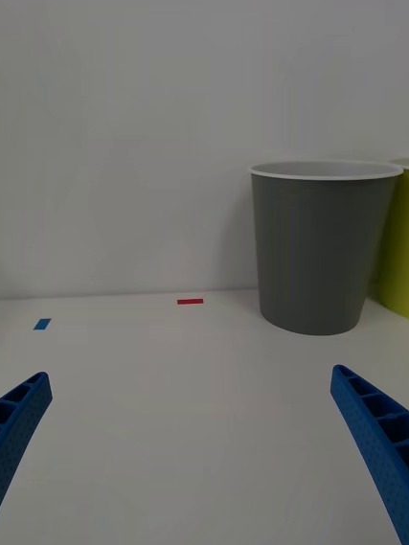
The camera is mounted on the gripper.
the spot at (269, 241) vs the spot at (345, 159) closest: the spot at (269, 241)
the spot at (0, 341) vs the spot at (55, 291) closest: the spot at (0, 341)
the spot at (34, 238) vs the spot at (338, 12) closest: the spot at (338, 12)
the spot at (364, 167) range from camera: 584mm
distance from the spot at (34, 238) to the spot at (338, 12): 593mm
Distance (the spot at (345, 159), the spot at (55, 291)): 560mm
